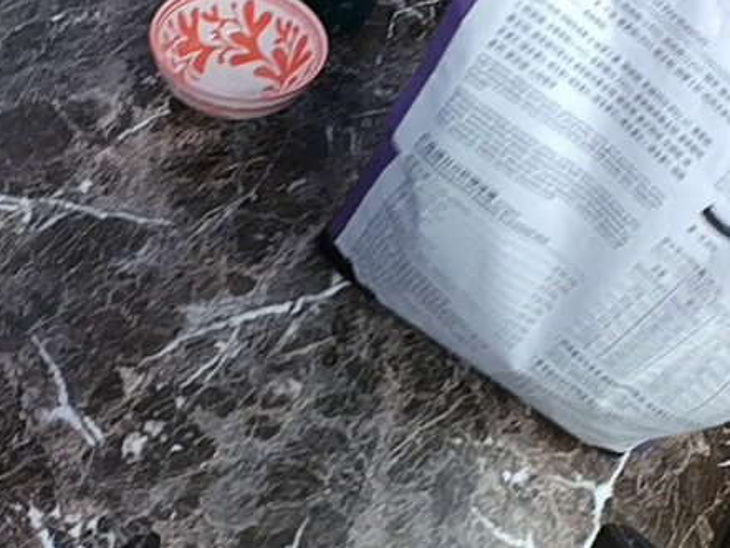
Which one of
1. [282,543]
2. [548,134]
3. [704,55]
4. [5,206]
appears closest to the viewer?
[704,55]

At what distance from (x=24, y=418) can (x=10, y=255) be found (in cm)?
9.6

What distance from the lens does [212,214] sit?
1.111ft

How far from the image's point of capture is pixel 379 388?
325mm

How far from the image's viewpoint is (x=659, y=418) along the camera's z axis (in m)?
0.241

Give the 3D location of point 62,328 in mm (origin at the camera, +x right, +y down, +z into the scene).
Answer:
(-166, 30, 282)

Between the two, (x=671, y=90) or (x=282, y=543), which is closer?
(x=671, y=90)

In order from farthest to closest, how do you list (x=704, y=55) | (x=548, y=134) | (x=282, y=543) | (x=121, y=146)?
(x=121, y=146) > (x=282, y=543) > (x=548, y=134) > (x=704, y=55)

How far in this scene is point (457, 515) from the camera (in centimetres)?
30.5

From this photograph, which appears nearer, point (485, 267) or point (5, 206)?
point (485, 267)

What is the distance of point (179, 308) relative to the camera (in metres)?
0.308

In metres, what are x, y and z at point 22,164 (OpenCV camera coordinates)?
(-0.218, -0.068, 0.312)

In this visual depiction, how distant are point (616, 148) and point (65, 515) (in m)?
0.296

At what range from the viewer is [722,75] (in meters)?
0.149

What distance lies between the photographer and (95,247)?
0.307m

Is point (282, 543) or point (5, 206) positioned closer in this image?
point (282, 543)

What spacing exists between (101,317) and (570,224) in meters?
0.243

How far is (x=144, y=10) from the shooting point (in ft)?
1.287

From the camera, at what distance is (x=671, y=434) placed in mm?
257

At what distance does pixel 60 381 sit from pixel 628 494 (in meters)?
0.362

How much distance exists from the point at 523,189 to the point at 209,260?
19.6cm

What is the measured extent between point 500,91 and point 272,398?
0.201 meters

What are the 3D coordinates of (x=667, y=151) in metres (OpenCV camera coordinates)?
(0.102, -0.041, 0.171)
